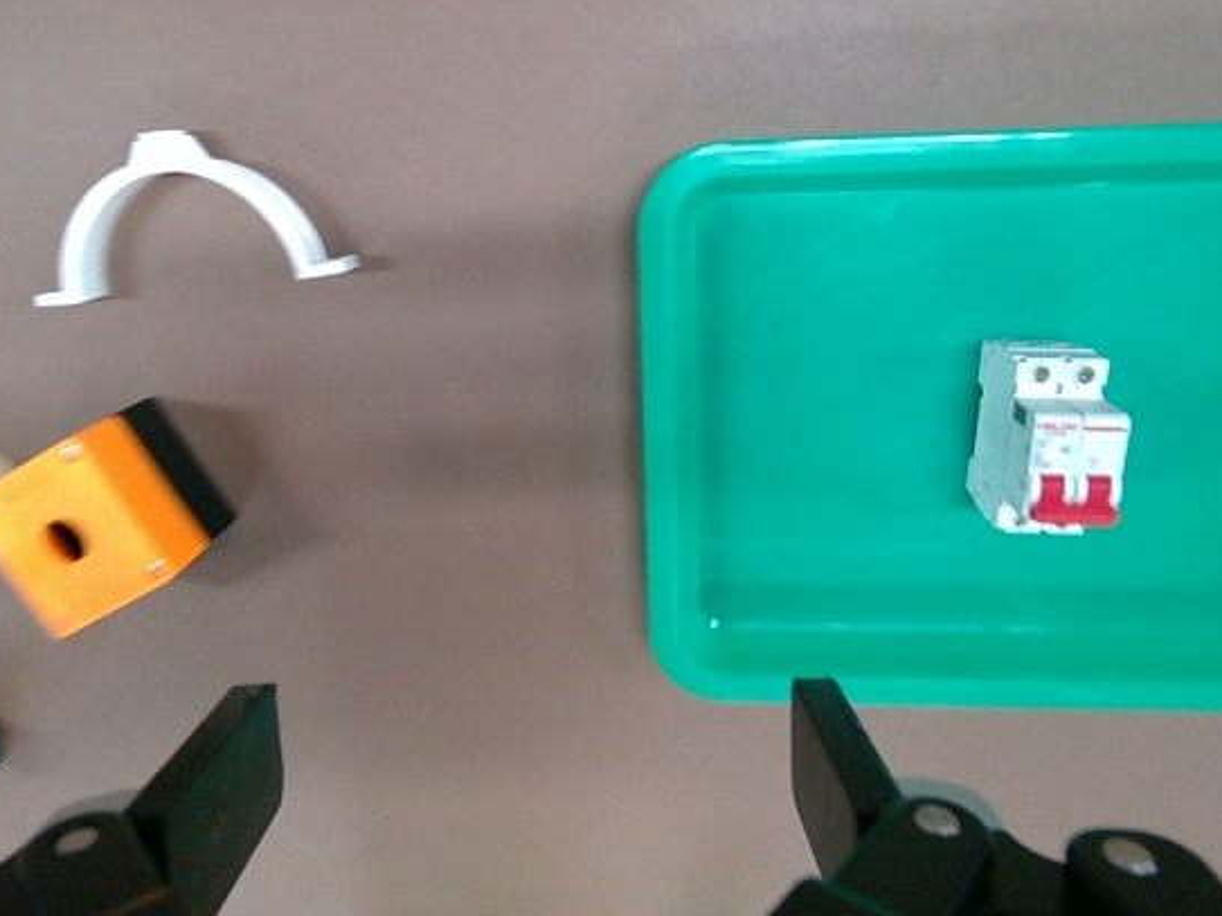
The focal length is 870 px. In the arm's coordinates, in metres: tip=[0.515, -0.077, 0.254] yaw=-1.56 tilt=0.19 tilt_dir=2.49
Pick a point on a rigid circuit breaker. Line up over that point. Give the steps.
Rigid circuit breaker: pixel (1049, 453)
Going straight down, the gripper lands at: (626, 364)
Error right in the picture ~ 0.169 m
Error up in the picture ~ -0.018 m
Picture right, in the arm's axes = (cos(yaw), sin(yaw)) = (cos(-1.56), sin(-1.56)) = (0.011, -1.000)
Picture up, in the arm's axes = (-sin(yaw), cos(yaw)) = (1.000, 0.011)
Move = error right * picture right + error up * picture up = 0.169 * (0.011, -1.000) + (-0.018) * (1.000, 0.011) = (-0.016, -0.169) m
Target = tip + move = (0.515, -0.077) + (-0.016, -0.169) = (0.499, -0.246) m
Distance to move = sqrt((-0.016)**2 + (-0.169)**2) = 0.170 m
Lined up before the move (within 0.02 m)? 0.170 >= 0.02, so no
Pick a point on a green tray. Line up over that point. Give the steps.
Green tray: pixel (829, 280)
Going straight down, the gripper lands at: (626, 364)
Error right in the picture ~ 0.091 m
Error up in the picture ~ 0.040 m
Picture right, in the arm's axes = (cos(yaw), sin(yaw)) = (cos(-1.56), sin(-1.56)) = (0.011, -1.000)
Picture up, in the arm's axes = (-sin(yaw), cos(yaw)) = (1.000, 0.011)
Move = error right * picture right + error up * picture up = 0.091 * (0.011, -1.000) + 0.040 * (1.000, 0.011) = (0.041, -0.091) m
Target = tip + move = (0.515, -0.077) + (0.041, -0.091) = (0.556, -0.168) m
Distance to move = sqrt(0.041**2 + (-0.091)**2) = 0.100 m
Lined up before the move (within 0.02 m)? 0.100 >= 0.02, so no
